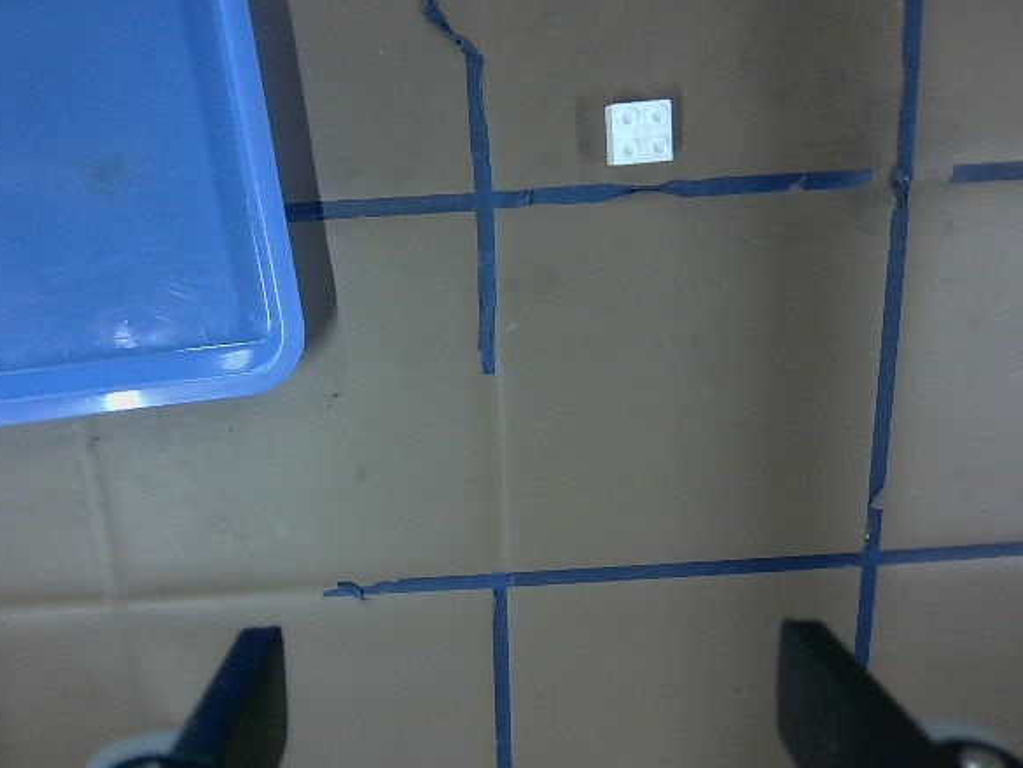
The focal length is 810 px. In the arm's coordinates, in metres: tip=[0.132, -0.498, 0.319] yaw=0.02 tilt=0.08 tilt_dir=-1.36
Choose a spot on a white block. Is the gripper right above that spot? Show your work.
White block: at (640, 125)
Spot straight below the gripper: (479, 342)
Offset right in the picture ≈ 0.087 m
Offset up in the picture ≈ 0.120 m
Picture right, in the arm's axes = (cos(yaw), sin(yaw)) = (cos(0.02), sin(0.02)) = (1.000, 0.020)
Picture up, in the arm's axes = (-sin(yaw), cos(yaw)) = (-0.020, 1.000)
Move = offset right × picture right + offset up × picture up = 0.087 × (1.000, 0.020) + 0.120 × (-0.020, 1.000) = (0.085, 0.122) m
New position = tip + move = (0.132, -0.498) + (0.085, 0.122) = (0.217, -0.376) m
Distance to move = √(0.085² + 0.122²) = 0.149 m
Lined up (within 0.02 m)? 0.149 ≥ 0.02, so no
